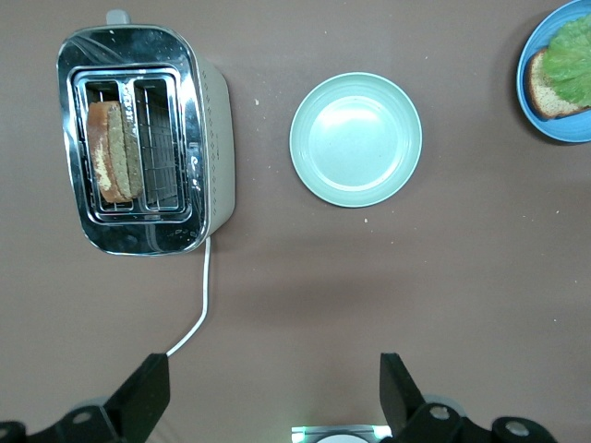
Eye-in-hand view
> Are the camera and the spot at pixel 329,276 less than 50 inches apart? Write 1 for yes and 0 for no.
1
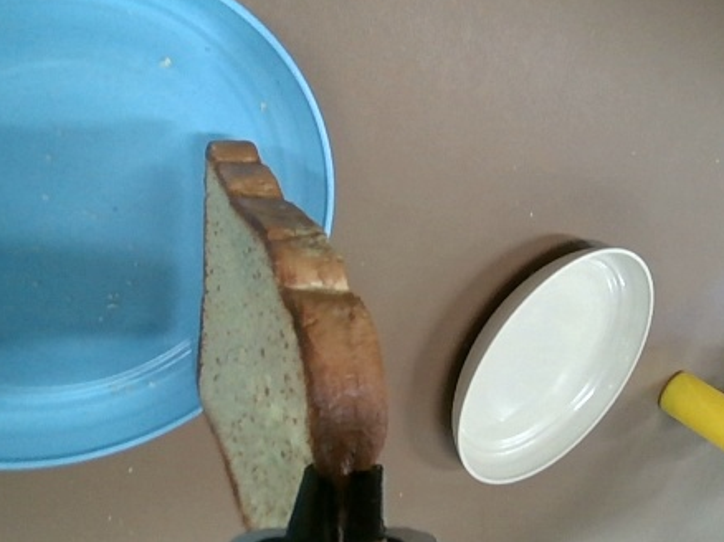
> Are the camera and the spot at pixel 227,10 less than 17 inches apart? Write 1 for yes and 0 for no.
1
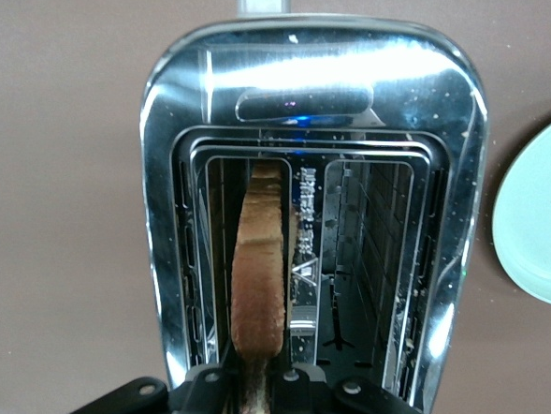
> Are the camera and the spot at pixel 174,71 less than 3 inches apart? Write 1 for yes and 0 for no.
0
